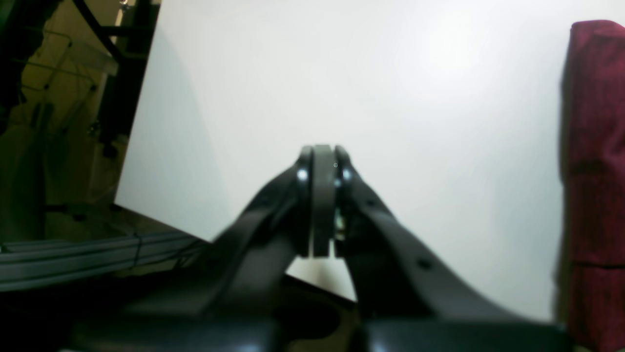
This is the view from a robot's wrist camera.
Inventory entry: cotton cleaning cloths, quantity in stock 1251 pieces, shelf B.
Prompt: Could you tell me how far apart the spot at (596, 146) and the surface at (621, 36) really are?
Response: ~59 mm

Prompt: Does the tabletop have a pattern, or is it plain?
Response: The tabletop is plain, with no pattern on it.

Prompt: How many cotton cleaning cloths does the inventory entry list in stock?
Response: The entry lists 1251 pieces in stock.

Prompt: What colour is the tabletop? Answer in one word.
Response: White

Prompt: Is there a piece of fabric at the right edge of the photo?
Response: Yes, there is.

